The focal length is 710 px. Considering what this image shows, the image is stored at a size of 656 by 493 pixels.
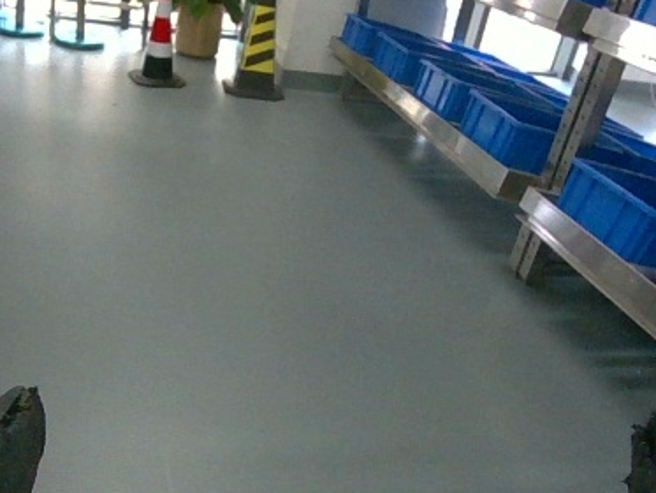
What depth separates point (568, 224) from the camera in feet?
6.860

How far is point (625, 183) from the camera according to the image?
221.4 cm

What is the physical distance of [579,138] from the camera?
7.432ft

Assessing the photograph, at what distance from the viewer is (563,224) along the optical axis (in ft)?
6.909

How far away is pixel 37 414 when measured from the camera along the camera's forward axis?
0.098m

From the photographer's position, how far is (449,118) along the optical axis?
2.790m

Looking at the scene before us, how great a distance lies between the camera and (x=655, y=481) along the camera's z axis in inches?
3.68

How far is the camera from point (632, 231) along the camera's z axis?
189.9 cm
